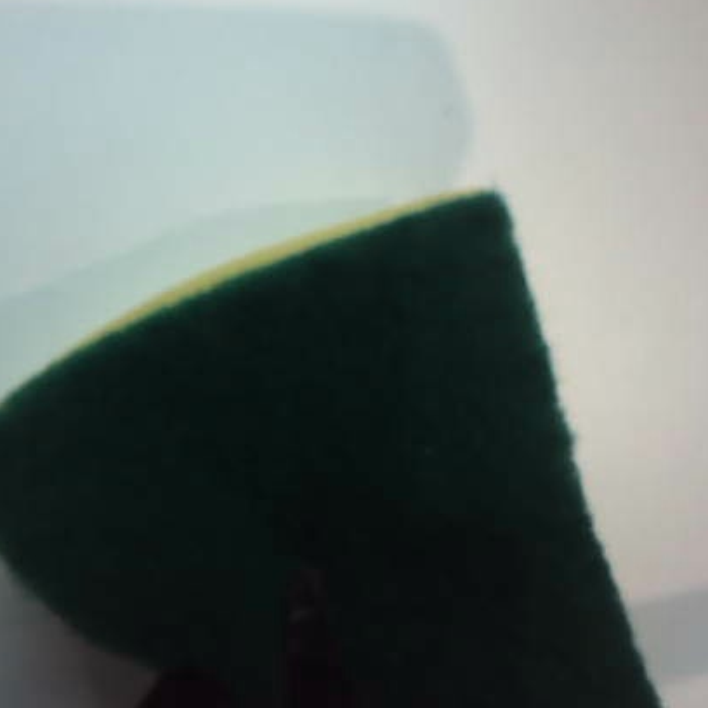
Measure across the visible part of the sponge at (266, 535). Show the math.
Actual size ~ 6.8 cm
Edges: (47, 603), (572, 442)
Size in the image = sqrt((572 - 47)**2 + (603 - 442)**2) = 549 px
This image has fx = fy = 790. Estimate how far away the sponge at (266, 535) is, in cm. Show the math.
Distance from the camera = focal length * actual size / size in the image = 790 * 6.8 / 549 = 9.8 cm
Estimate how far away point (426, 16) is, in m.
0.12
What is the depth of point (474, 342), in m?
0.10
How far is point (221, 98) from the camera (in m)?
0.11
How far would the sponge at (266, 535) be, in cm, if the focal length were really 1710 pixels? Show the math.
Distance from the camera = focal length * actual size / size in the image = 1710 * 6.8 / 549 = 21.2 cm
